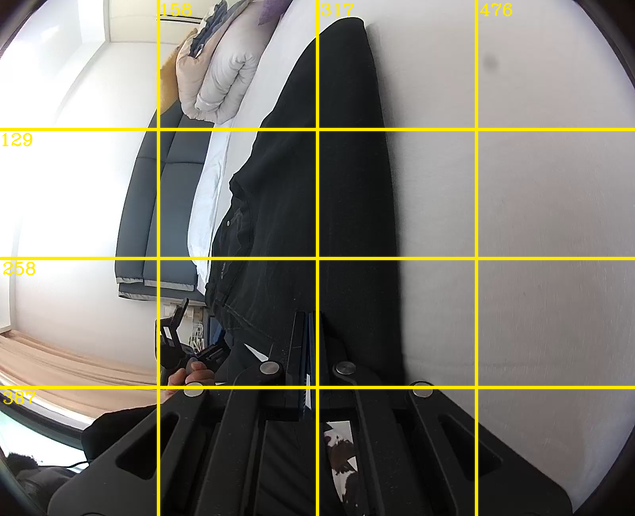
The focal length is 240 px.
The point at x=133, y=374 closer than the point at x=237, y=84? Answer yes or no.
No
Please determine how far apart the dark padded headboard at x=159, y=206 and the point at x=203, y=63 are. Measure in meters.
1.038
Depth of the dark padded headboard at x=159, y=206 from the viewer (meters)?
1.418
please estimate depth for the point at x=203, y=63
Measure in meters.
0.683
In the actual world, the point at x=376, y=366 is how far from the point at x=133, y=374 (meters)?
1.745
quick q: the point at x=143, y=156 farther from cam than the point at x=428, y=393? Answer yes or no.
Yes
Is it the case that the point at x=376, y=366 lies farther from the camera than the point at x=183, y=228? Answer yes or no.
No
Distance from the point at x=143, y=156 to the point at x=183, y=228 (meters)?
0.678
